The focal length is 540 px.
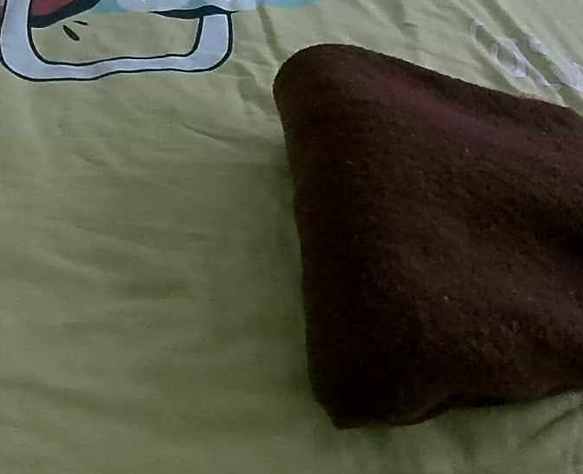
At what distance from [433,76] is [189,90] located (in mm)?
205

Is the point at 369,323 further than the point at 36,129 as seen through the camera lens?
No

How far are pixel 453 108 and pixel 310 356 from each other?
0.614 ft

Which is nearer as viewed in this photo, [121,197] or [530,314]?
[530,314]

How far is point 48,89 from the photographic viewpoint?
1.444 feet

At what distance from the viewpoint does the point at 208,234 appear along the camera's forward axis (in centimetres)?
35.0

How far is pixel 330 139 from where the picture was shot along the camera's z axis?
299 mm

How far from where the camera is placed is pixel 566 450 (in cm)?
28.4

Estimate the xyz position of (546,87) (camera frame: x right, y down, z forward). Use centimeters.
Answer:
(28.7, -17.5, 53.7)

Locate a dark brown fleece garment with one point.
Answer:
[466,235]

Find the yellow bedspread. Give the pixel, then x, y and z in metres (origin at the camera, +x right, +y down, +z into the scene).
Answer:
[59, 305], at (-0.141, 0.039, 0.302)

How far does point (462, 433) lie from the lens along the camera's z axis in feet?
0.935

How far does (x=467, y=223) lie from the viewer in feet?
0.917

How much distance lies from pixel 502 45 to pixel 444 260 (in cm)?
43.9

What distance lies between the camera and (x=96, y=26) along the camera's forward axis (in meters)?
0.516

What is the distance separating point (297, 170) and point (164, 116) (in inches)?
6.36

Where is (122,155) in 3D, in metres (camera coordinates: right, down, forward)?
(-0.125, -0.064, 0.388)

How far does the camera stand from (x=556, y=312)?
26.3cm

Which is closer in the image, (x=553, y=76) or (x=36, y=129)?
(x=36, y=129)
